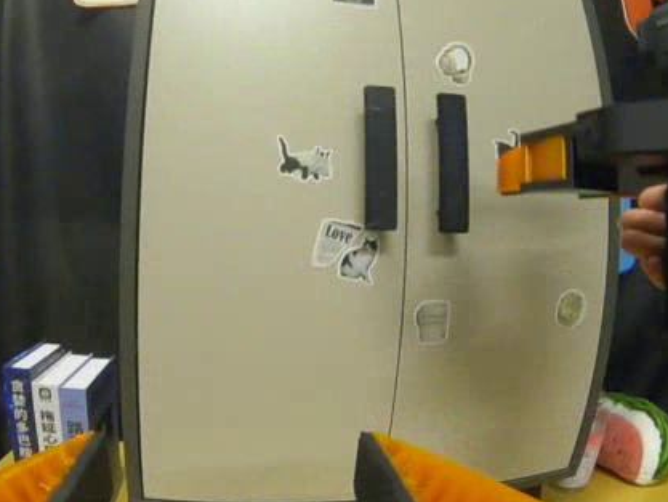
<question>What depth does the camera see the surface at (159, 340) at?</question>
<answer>43.8 cm.</answer>
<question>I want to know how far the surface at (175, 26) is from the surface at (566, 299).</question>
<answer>49.7 cm.</answer>
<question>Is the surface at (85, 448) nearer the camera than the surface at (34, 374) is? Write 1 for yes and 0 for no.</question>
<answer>1</answer>
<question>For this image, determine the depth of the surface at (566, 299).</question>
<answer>50.5 cm.</answer>
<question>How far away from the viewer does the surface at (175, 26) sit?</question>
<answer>41.5 cm.</answer>
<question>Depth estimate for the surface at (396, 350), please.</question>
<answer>47.9 cm.</answer>
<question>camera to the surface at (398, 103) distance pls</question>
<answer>45.9 cm.</answer>
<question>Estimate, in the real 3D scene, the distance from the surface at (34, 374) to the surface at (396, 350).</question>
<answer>40.9 cm.</answer>
